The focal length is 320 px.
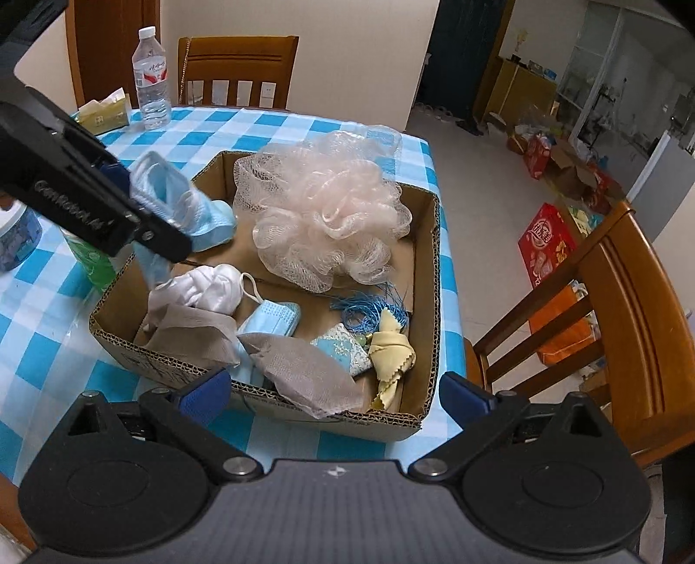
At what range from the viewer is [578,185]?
2.217 meters

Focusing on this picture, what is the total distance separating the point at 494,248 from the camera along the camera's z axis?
5.372 ft

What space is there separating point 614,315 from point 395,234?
39.3 centimetres

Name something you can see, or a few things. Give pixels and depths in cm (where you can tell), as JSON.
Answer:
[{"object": "blue tassel", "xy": [365, 310], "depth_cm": 28.8}, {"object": "large pink mesh bath pouf", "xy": [321, 221]}, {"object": "green container", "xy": [93, 260], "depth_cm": 22.5}, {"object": "water bottle", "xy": [150, 80]}, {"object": "cardboard box", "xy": [428, 303], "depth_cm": 26.1}, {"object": "checked tablecloth", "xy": [52, 313]}]

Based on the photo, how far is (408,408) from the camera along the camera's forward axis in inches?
8.80

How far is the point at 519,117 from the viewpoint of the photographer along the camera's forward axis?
2.740 metres

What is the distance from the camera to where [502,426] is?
69mm

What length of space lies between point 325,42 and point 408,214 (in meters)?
1.929

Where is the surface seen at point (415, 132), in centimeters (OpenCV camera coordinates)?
(65.7, -139.3, 240.7)

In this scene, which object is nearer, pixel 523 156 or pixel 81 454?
pixel 81 454

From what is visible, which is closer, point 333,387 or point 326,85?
point 333,387

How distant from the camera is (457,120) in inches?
112.56

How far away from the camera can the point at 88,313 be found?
0.269 metres

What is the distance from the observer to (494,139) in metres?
2.785

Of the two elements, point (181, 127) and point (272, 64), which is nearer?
point (181, 127)

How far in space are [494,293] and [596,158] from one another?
3052mm

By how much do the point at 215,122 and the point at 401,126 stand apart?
5.731ft

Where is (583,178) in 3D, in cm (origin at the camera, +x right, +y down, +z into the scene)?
(217.8, -106.5, 210.9)
